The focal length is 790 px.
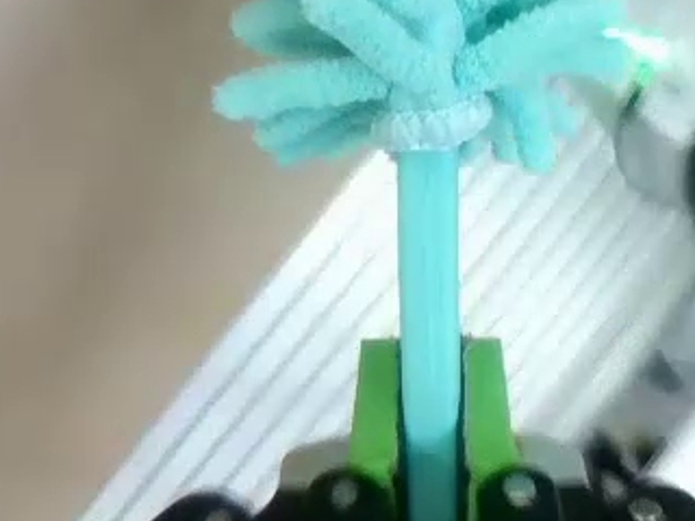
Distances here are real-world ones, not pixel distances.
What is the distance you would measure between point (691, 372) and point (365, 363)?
75.1 centimetres

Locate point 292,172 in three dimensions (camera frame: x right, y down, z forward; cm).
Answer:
(-3.0, -4.6, 41.4)

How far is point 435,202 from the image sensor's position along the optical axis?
12.1 centimetres

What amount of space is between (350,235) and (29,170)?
0.972 feet

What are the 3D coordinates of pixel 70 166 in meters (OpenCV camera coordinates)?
(-0.134, -0.043, 0.363)

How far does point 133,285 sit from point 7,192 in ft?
0.27

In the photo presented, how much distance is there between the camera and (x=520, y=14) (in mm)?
114

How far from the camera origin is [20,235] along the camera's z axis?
363 mm

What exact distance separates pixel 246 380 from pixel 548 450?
50.9cm

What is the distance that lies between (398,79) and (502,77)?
0.02 meters

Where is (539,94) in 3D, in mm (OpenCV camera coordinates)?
(31, -27, 124)

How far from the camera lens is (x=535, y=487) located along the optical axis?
0.347 ft

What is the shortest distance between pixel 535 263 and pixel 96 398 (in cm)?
42.4

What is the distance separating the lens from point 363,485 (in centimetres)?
10.9

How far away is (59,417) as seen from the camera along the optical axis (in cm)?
40.3

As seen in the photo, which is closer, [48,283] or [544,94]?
[544,94]

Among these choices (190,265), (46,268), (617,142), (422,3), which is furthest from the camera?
(617,142)

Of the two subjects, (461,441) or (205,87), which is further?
(205,87)

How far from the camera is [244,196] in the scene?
1.335ft

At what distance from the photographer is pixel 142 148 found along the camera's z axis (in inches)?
14.77

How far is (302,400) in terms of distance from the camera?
64.2cm

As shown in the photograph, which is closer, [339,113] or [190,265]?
[339,113]

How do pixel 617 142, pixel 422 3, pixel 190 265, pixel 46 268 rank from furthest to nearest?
pixel 617 142 > pixel 190 265 > pixel 46 268 > pixel 422 3
